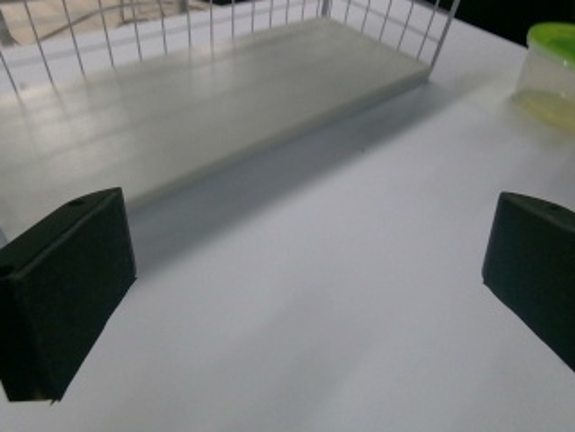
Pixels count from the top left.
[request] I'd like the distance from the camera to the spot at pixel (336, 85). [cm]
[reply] 34.4
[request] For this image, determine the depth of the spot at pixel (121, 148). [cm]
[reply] 25.4
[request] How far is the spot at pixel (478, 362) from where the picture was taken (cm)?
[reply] 19.6
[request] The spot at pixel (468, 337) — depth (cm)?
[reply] 20.6
